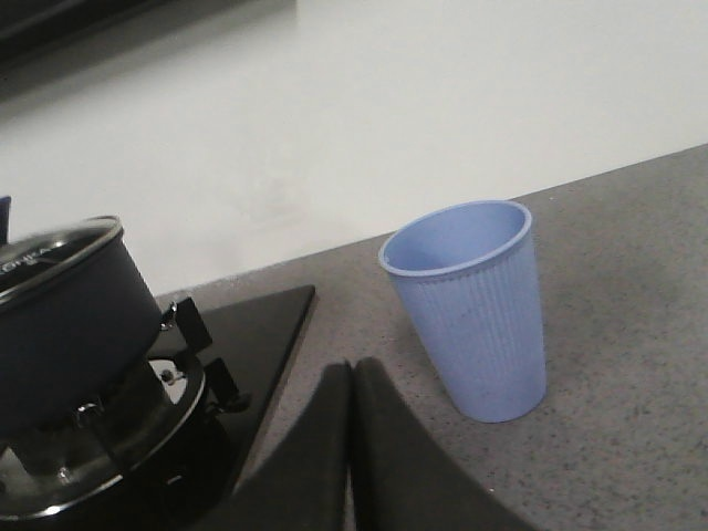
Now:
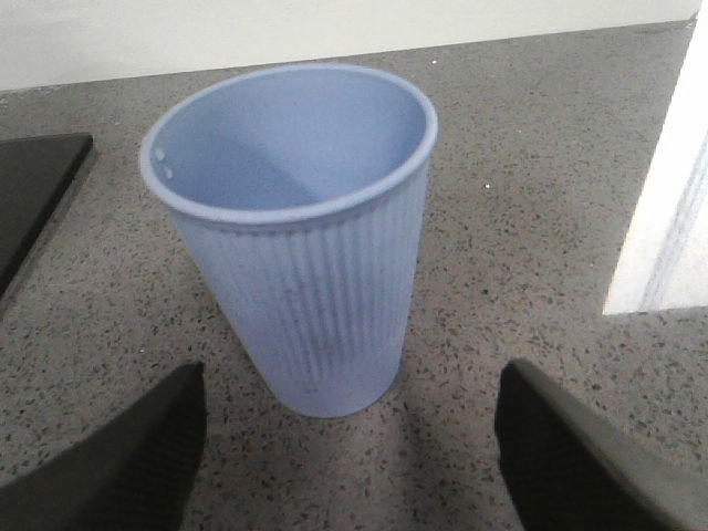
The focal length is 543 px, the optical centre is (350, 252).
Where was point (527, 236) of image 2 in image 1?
[635, 299]
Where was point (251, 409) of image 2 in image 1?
[448, 422]
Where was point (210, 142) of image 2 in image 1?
[407, 253]
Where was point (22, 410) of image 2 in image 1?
hidden
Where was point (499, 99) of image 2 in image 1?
[606, 213]
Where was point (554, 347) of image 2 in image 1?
[661, 365]
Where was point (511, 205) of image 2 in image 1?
[622, 281]
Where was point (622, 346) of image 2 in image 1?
out of view
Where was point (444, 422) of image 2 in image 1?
[581, 416]
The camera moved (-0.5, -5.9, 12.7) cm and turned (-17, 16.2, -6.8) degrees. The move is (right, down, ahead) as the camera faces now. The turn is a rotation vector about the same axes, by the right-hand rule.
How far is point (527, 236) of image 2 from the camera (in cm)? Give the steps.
Match in image 1: (635, 299)
Lens distortion: small
Corrected for the turn = (635, 299) rotated by (17, -16.2, 6.8) degrees = (464, 161)
Shift in y = 161 - 236 = -75 px
Pixels from centre = 161 - 252 = -91 px
Depth = (focal length * move down - pixels from centre * move ahead) / shift = (543 * (-5.9) - (-91) * 12.7) / (-75) = (-3203.7 - (-1155.7)) / (-75) = -2048 / (-75) = 27.3 cm
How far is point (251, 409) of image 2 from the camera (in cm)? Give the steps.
Match in image 1: (448, 422)
Lens distortion: small
Corrected for the turn = (448, 422) rotated by (17, -16.2, 6.8) degrees = (281, 255)
Shift in y = 255 - 409 = -154 px
Pixels from centre = 255 - 252 = 3 px
Depth = (focal length * move down - pixels from centre * move ahead) / shift = (543 * (-5.9) - 3 * 12.7) / (-154) = (-3203.7 - 38.1) / (-154) = -3241.8 / (-154) = 21.1 cm
